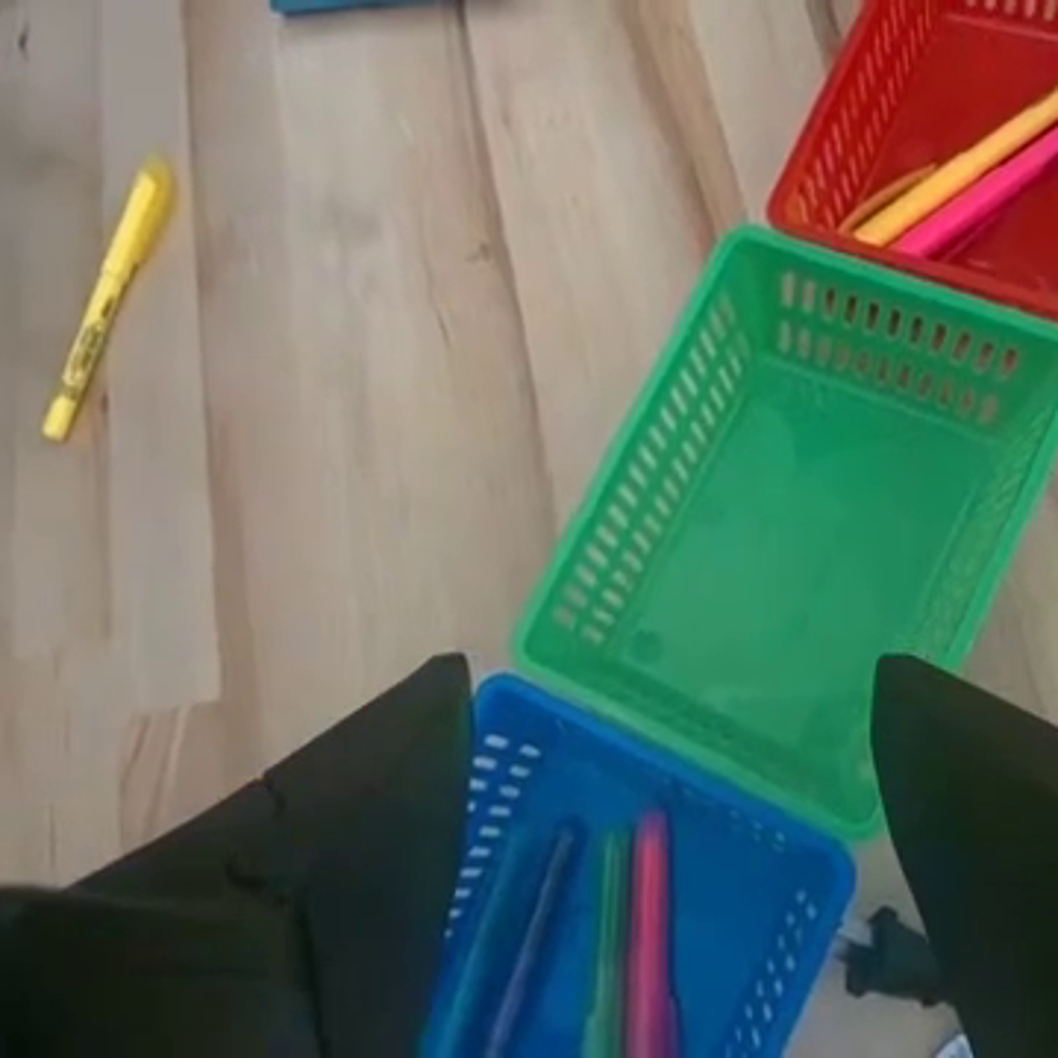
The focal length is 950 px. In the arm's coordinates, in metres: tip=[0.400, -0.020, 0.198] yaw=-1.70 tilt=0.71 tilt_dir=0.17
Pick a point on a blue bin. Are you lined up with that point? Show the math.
Blue bin: pixel (559, 768)
Where the gripper would land if lowered straight down: (771, 776)
Error right in the image ~ -0.073 m
Error up in the image ~ 0.007 m
Image right, in the arm's axes = (cos(yaw), sin(yaw)) = (cos(-1.70), sin(-1.70)) = (-0.129, -0.992)
Image up, in the arm's axes = (-sin(yaw), cos(yaw)) = (0.992, -0.129)
Move = error right * image right + error up * image up = -0.073 * (-0.129, -0.992) + 0.007 * (0.992, -0.129) = (0.016, 0.072) m
New position = tip + move = (0.400, -0.020) + (0.016, 0.072) = (0.416, 0.052) m
Distance to move = sqrt(0.016**2 + 0.072**2) = 0.074 m
Lined up (within 0.02 m)? 0.074 >= 0.02, so no
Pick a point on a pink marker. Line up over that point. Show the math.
Pink marker: pixel (980, 204)
Where the gripper would land if lowered straight down: (771, 776)
Error right in the image ~ 0.079 m
Error up in the image ~ 0.193 m
Image right, in the arm's axes = (cos(yaw), sin(yaw)) = (cos(-1.70), sin(-1.70)) = (-0.129, -0.992)
Image up, in the arm's axes = (-sin(yaw), cos(yaw)) = (0.992, -0.129)
Move = error right * image right + error up * image up = 0.079 * (-0.129, -0.992) + 0.193 * (0.992, -0.129) = (0.181, -0.103) m
New position = tip + move = (0.400, -0.020) + (0.181, -0.103) = (0.581, -0.123) m
Distance to move = sqrt(0.181**2 + (-0.103)**2) = 0.208 m
Lined up before moving (within 0.02 m)? 0.208 >= 0.02, so no
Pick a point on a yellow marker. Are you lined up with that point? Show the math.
Yellow marker: pixel (148, 204)
Where the gripper would land if lowered straight down: (771, 776)
Error right in the image ~ -0.262 m
Error up in the image ~ 0.252 m
Image right, in the arm's axes = (cos(yaw), sin(yaw)) = (cos(-1.70), sin(-1.70)) = (-0.129, -0.992)
Image up, in the arm's axes = (-sin(yaw), cos(yaw)) = (0.992, -0.129)
Move = error right * image right + error up * image up = -0.262 * (-0.129, -0.992) + 0.252 * (0.992, -0.129) = (0.284, 0.227) m
New position = tip + move = (0.400, -0.020) + (0.284, 0.227) = (0.684, 0.207) m
Distance to move = sqrt(0.284**2 + 0.227**2) = 0.364 m
Lined up (within 0.02 m)? 0.364 >= 0.02, so no
